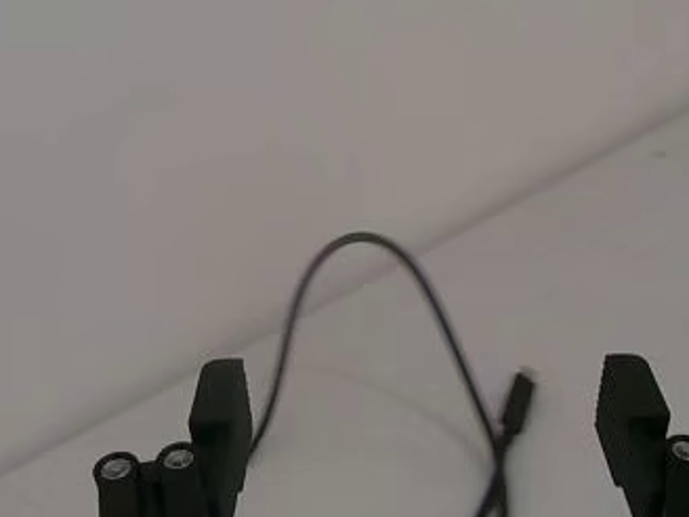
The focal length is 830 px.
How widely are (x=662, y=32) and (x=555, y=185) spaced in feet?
0.523

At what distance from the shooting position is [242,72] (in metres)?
0.440

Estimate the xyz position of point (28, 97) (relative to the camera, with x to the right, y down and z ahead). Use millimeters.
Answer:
(-148, -75, 399)

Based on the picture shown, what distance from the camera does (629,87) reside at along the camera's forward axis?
59.3cm

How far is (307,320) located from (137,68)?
0.156m

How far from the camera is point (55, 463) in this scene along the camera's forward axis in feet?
1.311

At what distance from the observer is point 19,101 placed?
39.7cm

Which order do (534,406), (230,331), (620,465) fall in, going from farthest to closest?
(230,331)
(534,406)
(620,465)

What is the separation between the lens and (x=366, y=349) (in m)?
0.417

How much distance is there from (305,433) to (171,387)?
4.75 inches

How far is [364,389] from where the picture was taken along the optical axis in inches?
15.27

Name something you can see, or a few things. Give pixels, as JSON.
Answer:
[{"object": "cable", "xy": [519, 404]}]

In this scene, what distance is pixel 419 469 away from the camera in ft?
1.091

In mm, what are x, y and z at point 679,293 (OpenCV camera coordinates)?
(166, 17, 400)

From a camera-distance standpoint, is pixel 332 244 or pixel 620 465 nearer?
pixel 620 465

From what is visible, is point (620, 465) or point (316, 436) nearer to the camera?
point (620, 465)

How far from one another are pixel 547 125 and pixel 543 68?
4.1 cm

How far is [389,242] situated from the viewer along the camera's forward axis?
1.636ft
